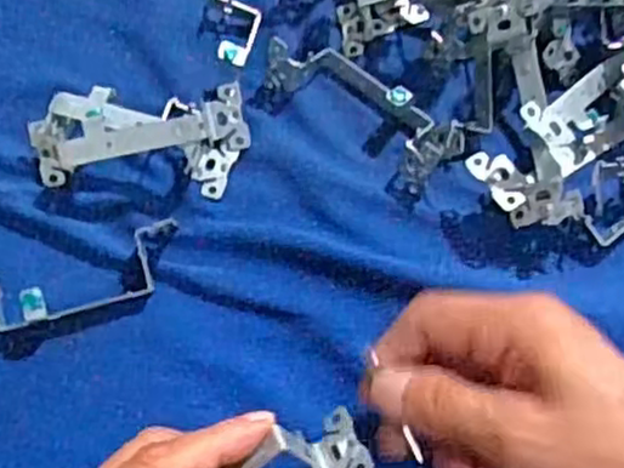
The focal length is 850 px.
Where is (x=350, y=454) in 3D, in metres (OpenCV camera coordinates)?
(0.015, 0.083, 0.325)

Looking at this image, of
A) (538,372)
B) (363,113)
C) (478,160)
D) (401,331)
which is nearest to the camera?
(538,372)

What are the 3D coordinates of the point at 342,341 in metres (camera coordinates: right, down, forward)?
(0.014, 0.049, 0.389)

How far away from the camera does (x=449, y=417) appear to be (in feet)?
1.019

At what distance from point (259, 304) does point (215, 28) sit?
0.160 meters

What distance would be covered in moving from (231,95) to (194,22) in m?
0.062

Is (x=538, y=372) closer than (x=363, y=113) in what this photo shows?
Yes

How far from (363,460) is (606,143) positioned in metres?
0.207

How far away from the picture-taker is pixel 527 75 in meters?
0.415

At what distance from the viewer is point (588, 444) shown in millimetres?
283

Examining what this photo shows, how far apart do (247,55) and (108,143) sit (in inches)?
3.41

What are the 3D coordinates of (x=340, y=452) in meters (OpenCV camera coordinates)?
(0.011, 0.083, 0.327)

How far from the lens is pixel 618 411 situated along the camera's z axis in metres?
0.285

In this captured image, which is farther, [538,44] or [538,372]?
[538,44]

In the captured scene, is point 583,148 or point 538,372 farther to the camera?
point 583,148

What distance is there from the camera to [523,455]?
29.2cm

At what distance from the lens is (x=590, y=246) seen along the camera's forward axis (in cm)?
40.1

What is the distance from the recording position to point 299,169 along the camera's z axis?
427 mm

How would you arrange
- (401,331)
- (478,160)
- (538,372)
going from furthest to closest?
(478,160)
(401,331)
(538,372)

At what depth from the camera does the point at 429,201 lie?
0.413 meters

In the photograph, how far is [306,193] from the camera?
0.422 metres

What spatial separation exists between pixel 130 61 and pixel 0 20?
8.1cm

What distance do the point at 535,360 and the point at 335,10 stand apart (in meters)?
0.242
